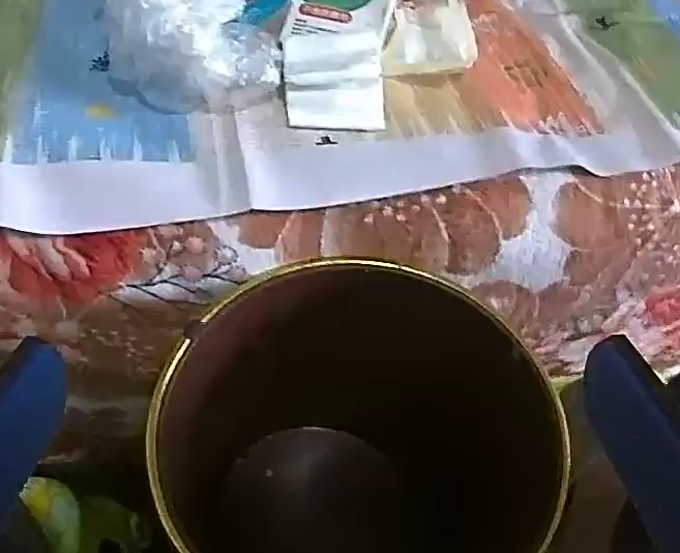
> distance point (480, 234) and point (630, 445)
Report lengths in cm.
Somewhere around 33.3 centimetres.
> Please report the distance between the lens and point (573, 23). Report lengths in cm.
I'd say 55.8 centimetres.
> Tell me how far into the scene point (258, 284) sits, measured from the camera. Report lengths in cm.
39.2 centimetres from the camera.
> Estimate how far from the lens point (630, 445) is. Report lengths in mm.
The camera is 95 millimetres from point (630, 445).
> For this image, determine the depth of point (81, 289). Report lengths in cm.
36.8 centimetres or so.
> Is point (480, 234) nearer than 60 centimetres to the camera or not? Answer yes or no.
Yes.
